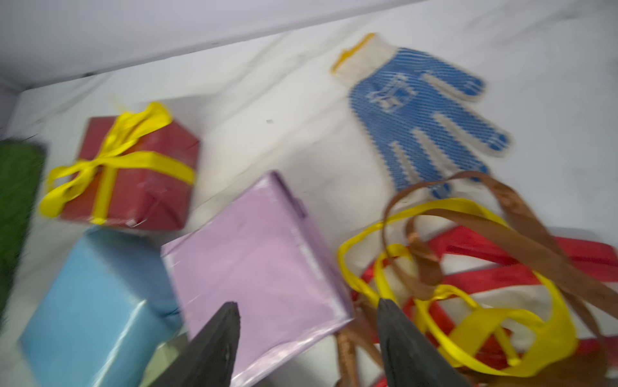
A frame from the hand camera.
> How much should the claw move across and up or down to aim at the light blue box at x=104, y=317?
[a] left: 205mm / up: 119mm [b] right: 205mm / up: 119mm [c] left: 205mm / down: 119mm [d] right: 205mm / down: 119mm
c
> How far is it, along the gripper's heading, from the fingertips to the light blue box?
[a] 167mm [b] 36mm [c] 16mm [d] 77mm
d
